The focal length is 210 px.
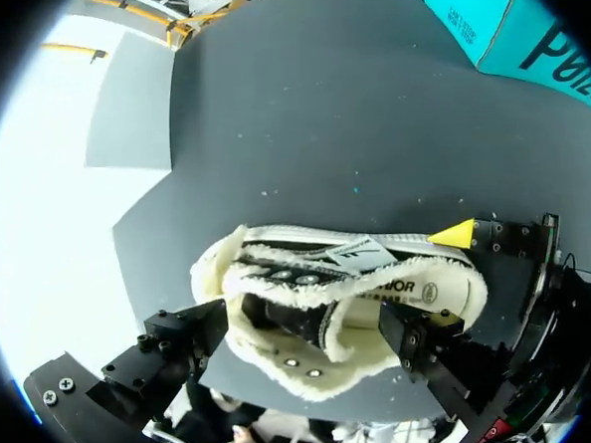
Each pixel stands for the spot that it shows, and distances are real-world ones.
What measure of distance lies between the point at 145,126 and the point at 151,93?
7.0 centimetres

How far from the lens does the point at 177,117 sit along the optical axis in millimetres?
262

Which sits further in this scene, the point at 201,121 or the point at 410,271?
the point at 201,121

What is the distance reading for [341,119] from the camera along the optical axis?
171mm

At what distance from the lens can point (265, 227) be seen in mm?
197

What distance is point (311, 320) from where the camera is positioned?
0.374 feet

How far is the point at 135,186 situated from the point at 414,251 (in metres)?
0.368

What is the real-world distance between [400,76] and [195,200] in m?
0.271

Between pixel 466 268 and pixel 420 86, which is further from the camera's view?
pixel 420 86

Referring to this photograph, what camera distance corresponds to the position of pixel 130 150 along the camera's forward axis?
0.201 m

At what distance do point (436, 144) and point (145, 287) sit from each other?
519 millimetres

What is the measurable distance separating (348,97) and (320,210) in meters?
0.111

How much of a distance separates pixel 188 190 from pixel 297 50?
0.727ft

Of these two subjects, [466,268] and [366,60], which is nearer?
[466,268]

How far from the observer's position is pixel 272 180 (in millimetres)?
202

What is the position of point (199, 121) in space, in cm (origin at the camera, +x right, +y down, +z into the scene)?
(-13.1, -13.6, 24.2)

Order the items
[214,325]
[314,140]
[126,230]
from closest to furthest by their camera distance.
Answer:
[214,325], [314,140], [126,230]

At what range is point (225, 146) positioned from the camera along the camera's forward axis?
224 millimetres

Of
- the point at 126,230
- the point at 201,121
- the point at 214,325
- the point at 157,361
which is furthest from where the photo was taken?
the point at 126,230

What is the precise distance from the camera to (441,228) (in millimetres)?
144

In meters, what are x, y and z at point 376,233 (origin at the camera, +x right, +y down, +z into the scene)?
(0.068, 0.010, 0.167)

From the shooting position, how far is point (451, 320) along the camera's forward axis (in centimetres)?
6.0

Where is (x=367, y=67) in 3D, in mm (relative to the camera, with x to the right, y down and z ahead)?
(68, -150, 154)
